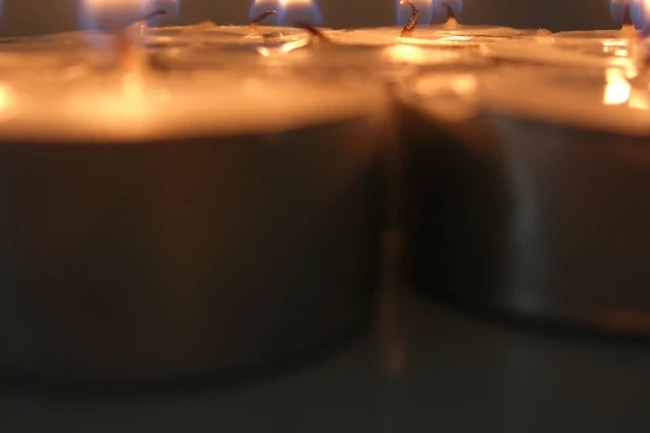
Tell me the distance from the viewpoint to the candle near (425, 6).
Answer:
about 9.1 inches
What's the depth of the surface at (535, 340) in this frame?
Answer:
about 6.1 inches
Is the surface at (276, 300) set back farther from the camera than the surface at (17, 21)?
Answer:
no
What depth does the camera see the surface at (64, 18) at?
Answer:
about 11.4 inches
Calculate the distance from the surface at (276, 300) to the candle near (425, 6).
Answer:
about 3.9 inches
